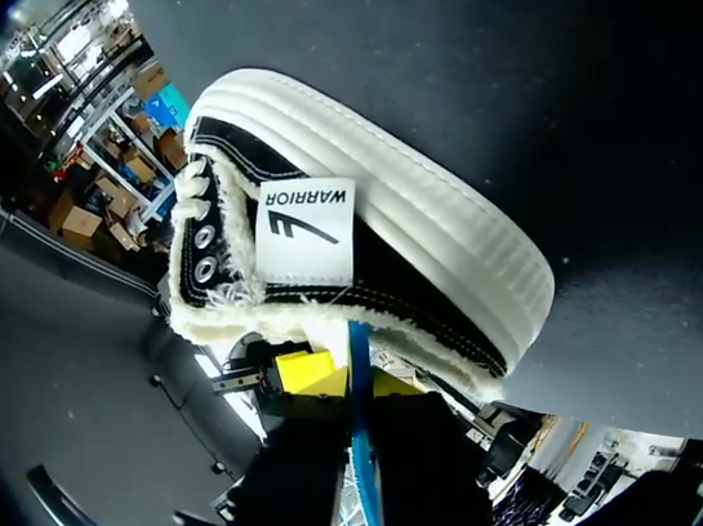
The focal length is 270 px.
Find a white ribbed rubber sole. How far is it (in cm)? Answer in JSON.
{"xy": [457, 237], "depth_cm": 8.2}
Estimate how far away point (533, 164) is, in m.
0.059
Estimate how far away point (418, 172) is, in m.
0.088
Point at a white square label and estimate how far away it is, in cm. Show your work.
Position in the image: (305, 214)
Edges: (305, 179), (305, 284)
Size in the image = 284 − 179 = 105 px
Physical size ≈ 3.6 cm
Depth = focal length × physical size / size in the image = 270 × 3.6 / 105 = 9.3 cm
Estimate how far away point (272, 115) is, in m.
0.100
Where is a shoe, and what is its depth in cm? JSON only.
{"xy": [450, 288], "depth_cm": 8.2}
